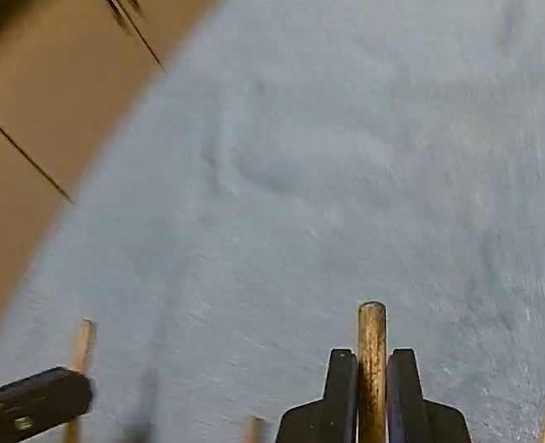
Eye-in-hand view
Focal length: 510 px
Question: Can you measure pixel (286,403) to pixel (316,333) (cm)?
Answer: 3.4

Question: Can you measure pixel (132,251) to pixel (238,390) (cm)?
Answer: 12.1

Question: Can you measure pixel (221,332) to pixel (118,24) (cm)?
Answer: 99.5

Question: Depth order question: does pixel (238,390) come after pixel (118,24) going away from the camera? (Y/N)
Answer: N.

